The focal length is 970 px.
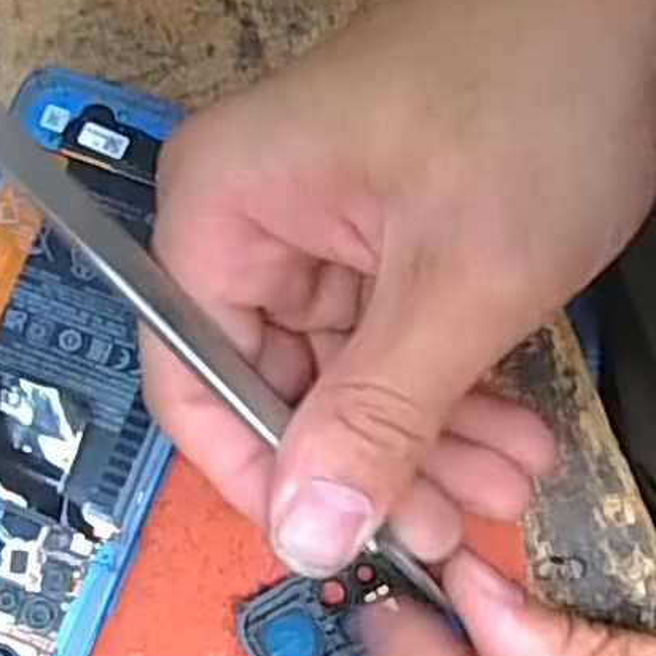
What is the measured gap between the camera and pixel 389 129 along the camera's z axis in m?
0.17

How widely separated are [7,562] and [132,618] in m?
0.03

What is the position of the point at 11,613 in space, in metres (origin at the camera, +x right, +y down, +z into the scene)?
(-0.072, 0.065, 0.208)

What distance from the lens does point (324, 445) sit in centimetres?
17.4

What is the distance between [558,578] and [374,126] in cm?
12.4

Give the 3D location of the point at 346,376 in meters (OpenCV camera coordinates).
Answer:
(0.003, 0.009, 0.176)

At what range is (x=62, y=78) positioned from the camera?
0.25m

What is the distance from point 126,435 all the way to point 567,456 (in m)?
0.11

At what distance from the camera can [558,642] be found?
0.625ft

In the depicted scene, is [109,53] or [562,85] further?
[109,53]

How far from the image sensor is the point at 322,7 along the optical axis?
27.8 cm

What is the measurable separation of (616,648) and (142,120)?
0.541ft

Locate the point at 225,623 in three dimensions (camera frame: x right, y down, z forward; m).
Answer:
(-0.024, 0.069, 0.220)

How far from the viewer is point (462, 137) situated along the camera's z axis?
6.53 inches

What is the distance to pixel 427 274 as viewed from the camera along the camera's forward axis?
166mm

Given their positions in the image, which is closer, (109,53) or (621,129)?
(621,129)

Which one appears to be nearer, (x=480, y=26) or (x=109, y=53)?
(x=480, y=26)

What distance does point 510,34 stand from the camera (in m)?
0.17

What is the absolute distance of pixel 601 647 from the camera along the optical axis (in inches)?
7.61

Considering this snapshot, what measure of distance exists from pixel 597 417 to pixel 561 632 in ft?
0.23
